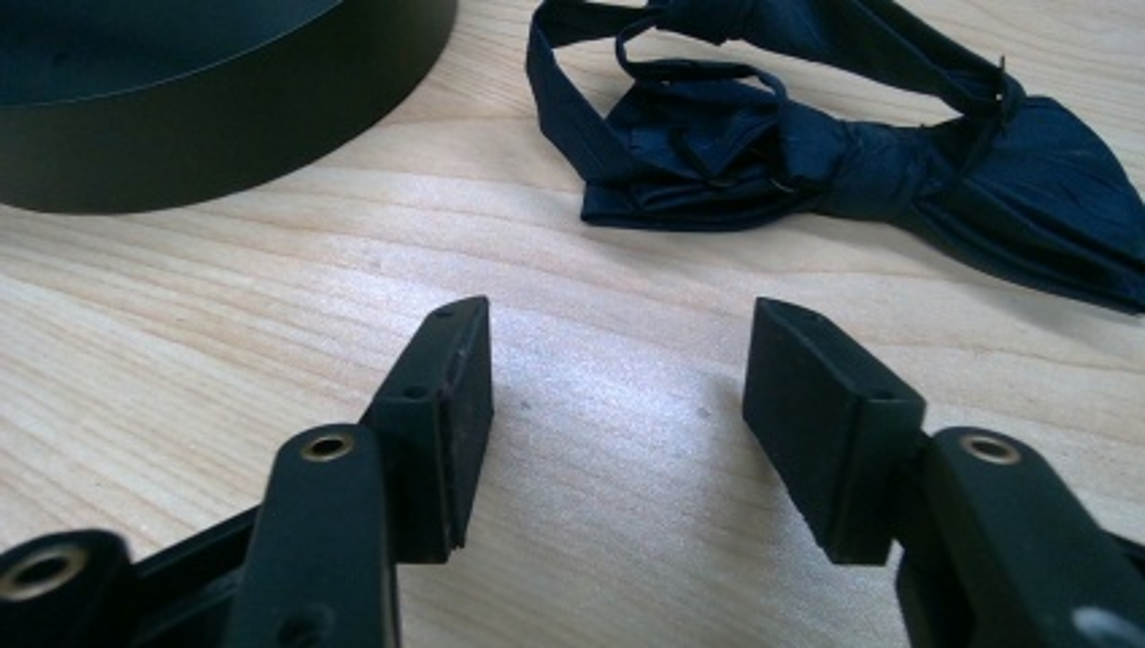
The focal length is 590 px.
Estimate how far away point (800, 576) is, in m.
0.10
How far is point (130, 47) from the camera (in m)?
0.16
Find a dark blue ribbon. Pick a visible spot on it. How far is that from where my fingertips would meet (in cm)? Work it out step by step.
Where the fingertips would meet: at (618, 358), depth ≈ 11.2 cm
Dark blue ribbon: at (708, 155), depth ≈ 11.7 cm
Forward = object depth − fingertip depth = 11.7 − 11.2 = 0.5 cm
Right of the fingertips ≈ 1.8 cm
Down from the fingertips ≈ -4.0 cm
Total distance = √(forward² + right² + down²) = √(0.5² + 1.8² + (-4.0)²) = 4.4 cm
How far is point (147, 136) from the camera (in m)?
0.12
